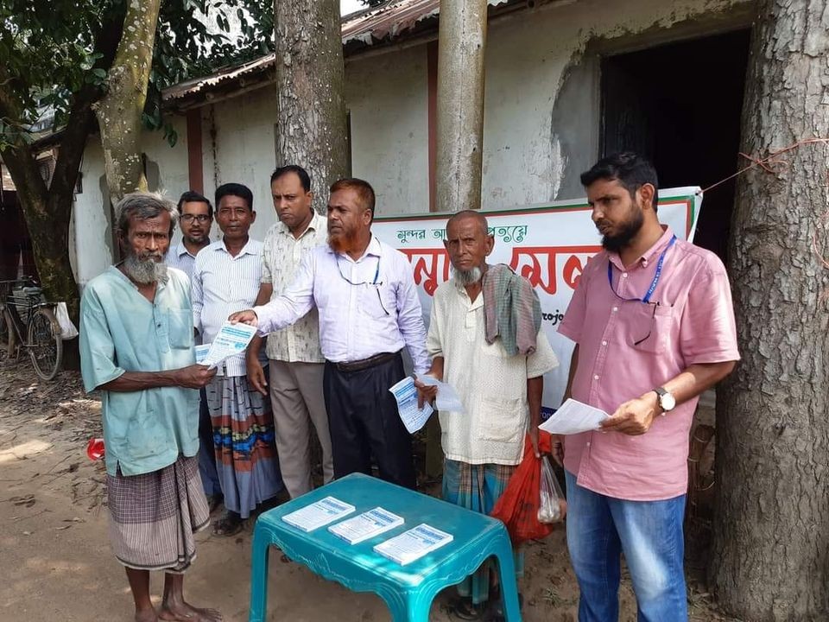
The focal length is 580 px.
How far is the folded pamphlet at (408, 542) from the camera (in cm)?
192.8
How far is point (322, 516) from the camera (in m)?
2.16
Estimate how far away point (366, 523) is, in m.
2.06
